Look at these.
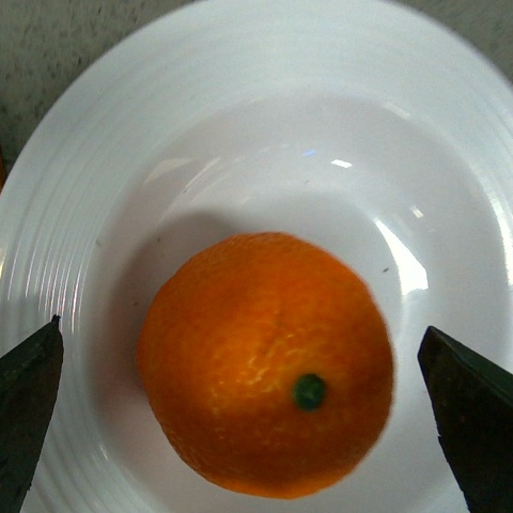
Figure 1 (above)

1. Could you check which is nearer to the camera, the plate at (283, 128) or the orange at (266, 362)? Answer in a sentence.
The orange is closest.
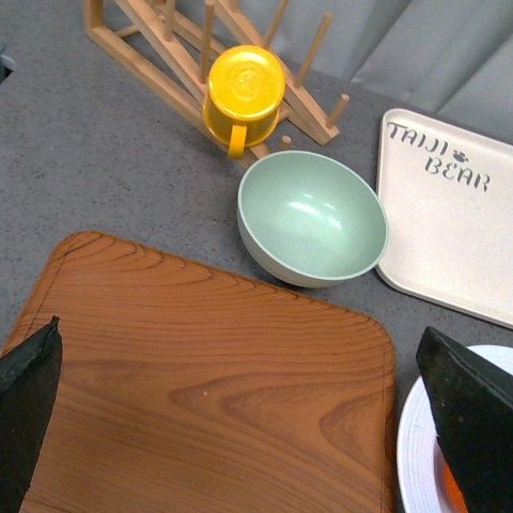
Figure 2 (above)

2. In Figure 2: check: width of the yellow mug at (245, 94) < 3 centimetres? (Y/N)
N
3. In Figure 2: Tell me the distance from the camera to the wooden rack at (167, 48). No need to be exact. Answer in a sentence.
I'd say 44 centimetres.
